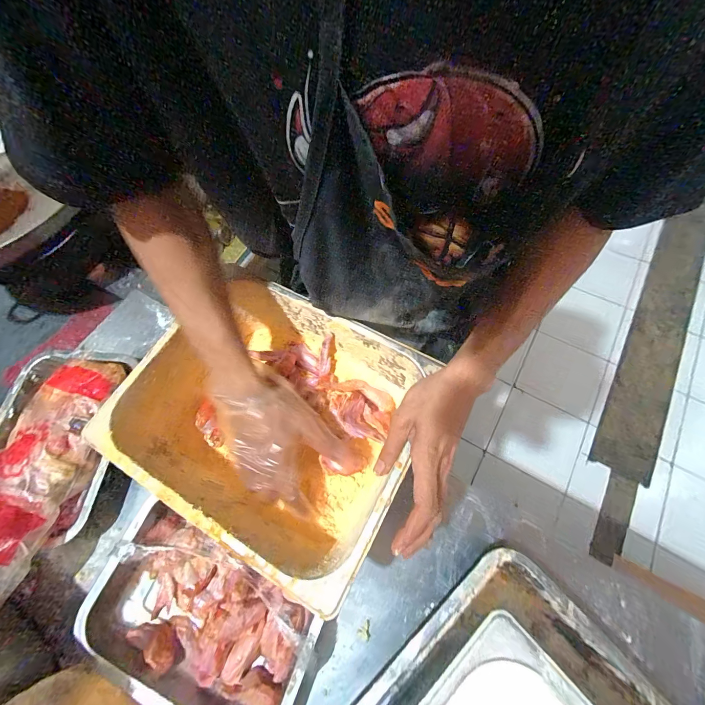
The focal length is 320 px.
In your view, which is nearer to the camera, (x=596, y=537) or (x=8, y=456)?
(x=8, y=456)

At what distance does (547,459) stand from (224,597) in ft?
4.542

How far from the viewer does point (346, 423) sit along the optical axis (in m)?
0.417

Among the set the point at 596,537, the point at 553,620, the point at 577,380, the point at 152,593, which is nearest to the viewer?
the point at 553,620

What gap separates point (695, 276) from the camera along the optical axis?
1.504 m

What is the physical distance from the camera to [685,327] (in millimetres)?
1424

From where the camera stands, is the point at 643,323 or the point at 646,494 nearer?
the point at 646,494

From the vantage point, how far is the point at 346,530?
0.414 m

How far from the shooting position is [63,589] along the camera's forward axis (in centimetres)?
40.0

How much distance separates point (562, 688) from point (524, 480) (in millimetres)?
1280

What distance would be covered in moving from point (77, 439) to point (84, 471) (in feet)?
0.145

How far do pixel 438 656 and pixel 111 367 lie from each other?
0.554 meters

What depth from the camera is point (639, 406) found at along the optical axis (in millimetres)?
1397

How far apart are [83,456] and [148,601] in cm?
20.3

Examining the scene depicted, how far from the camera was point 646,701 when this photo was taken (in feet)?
1.036

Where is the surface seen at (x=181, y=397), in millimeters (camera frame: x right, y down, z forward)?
(-233, 61, 443)

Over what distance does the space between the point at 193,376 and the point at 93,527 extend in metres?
0.235

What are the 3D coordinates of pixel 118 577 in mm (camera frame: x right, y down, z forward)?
(-287, 277, 400)

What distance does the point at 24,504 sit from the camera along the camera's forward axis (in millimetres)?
392

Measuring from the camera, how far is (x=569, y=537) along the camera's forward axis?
115.5 centimetres

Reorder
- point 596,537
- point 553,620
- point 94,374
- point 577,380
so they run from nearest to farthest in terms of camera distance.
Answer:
point 553,620, point 94,374, point 596,537, point 577,380

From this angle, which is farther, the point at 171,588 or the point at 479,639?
the point at 171,588

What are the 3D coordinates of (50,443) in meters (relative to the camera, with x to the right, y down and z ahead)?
(-0.387, 0.116, 0.416)
